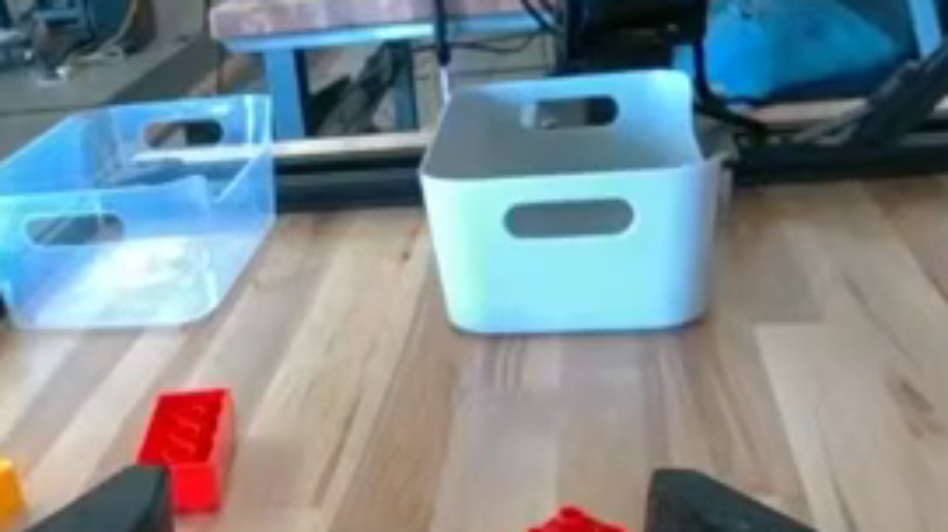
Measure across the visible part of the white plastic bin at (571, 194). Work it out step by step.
Actual size ≈ 13.1 cm
Opposite edges: (427, 216), (720, 195)
Size in pixels = √((720 - 427)² + (216 - 195)²) = 294 px
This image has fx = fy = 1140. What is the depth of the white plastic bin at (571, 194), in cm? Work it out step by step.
Depth = focal length · actual size / size in pixels = 1140 · 13.1 / 294 = 50.8 cm
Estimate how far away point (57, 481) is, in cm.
47.6
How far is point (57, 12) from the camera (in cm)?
516.6
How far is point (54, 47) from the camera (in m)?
5.17
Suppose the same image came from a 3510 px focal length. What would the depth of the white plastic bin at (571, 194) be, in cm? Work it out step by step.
Depth = focal length · actual size / size in pixels = 3510 · 13.1 / 294 = 156.4 cm
